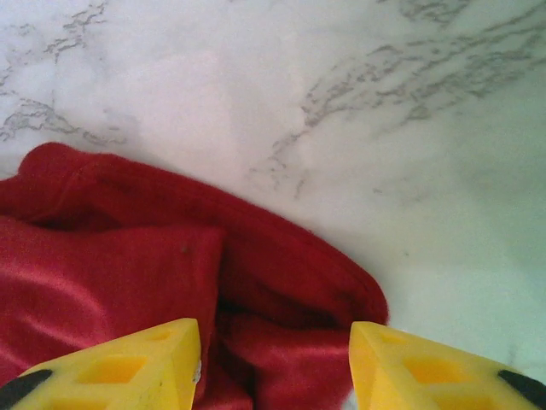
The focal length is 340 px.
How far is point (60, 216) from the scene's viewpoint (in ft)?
0.402

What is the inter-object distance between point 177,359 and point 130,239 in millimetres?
50

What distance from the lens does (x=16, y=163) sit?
0.144 meters

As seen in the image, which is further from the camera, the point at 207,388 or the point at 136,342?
the point at 207,388

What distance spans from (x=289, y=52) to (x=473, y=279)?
9.0cm

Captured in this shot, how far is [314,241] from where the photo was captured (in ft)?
0.369

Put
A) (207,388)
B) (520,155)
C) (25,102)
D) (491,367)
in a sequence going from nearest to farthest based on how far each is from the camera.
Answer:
(491,367) < (520,155) < (207,388) < (25,102)

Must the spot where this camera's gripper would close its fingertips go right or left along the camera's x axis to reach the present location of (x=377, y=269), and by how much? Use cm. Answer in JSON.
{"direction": "right", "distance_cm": 3.4}

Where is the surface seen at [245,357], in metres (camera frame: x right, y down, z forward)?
(-0.009, 0.050, 0.112)

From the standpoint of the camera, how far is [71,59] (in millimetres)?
122

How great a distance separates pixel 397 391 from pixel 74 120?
5.46 inches

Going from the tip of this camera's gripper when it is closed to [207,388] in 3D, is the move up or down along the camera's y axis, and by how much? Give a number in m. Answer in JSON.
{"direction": "down", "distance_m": 0.024}

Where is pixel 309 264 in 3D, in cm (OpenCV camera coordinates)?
(1.2, 1.9, 11.3)

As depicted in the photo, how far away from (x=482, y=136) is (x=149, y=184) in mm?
106

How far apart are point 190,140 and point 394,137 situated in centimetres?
6.8

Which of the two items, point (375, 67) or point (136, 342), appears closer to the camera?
point (136, 342)

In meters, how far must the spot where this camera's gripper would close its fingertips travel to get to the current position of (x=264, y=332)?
0.021

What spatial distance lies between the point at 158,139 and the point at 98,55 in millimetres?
36

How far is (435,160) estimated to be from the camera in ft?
0.319

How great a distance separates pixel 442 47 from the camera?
0.293ft

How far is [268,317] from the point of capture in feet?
0.387

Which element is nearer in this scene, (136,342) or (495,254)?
(136,342)

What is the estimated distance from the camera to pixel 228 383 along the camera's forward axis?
11.5 cm

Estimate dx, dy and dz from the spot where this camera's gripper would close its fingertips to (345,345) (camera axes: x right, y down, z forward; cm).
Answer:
(2.2, 0.7, 1.1)

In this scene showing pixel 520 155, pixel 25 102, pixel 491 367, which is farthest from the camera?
pixel 25 102

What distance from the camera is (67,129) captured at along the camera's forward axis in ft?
0.431

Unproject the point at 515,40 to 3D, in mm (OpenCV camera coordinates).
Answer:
(62, -42, 84)
